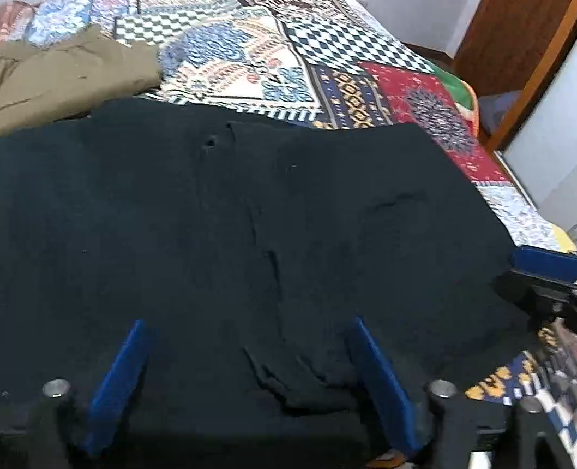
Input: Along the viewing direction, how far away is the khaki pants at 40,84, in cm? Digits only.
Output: 25.2
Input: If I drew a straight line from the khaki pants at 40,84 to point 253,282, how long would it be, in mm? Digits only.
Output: 316
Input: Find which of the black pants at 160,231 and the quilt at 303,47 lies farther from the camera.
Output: quilt
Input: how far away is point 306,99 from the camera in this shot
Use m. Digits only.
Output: 0.314
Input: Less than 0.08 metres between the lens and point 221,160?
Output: no
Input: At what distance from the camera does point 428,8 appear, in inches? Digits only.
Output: 65.8
